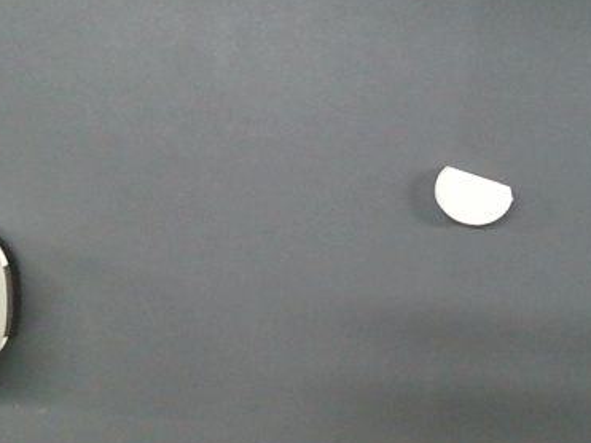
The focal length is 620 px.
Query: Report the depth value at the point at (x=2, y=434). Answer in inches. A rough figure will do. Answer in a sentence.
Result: The camera is 25 inches from the point at (x=2, y=434).
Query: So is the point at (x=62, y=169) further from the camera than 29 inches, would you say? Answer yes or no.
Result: No
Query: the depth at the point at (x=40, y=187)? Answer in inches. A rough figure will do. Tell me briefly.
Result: Somewhere near 23 inches.
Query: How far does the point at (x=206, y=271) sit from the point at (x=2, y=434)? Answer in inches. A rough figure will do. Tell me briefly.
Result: roughly 11 inches
